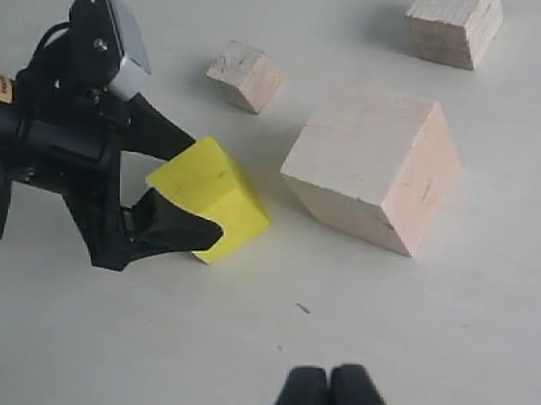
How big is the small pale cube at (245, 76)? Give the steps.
Physical span ≈ 5.4 cm
Endpoints: (219, 56), (271, 96)
Span in the image = √((271 − 219)² + (96 − 56)²) = 66 px
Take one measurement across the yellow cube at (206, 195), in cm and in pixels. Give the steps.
Physical span ≈ 8.2 cm
Endpoints: (180, 155), (240, 246)
Span in the image = √((240 − 180)² + (246 − 155)²) = 109 px
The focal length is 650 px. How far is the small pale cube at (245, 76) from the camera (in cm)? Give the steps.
Depth = focal length × physical span ÷ span in the image = 650 × 5.4 ÷ 66 = 53.2 cm
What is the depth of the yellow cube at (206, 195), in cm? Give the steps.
Depth = focal length × physical span ÷ span in the image = 650 × 8.2 ÷ 109 = 48.9 cm
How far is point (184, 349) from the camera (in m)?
0.490
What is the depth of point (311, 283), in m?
0.475
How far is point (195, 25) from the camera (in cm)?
64.8
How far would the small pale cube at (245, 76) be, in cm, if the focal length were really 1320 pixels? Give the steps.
Depth = focal length × physical span ÷ span in the image = 1320 × 5.4 ÷ 66 = 108.0 cm
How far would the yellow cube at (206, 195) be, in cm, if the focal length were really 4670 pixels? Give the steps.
Depth = focal length × physical span ÷ span in the image = 4670 × 8.2 ÷ 109 = 351.3 cm
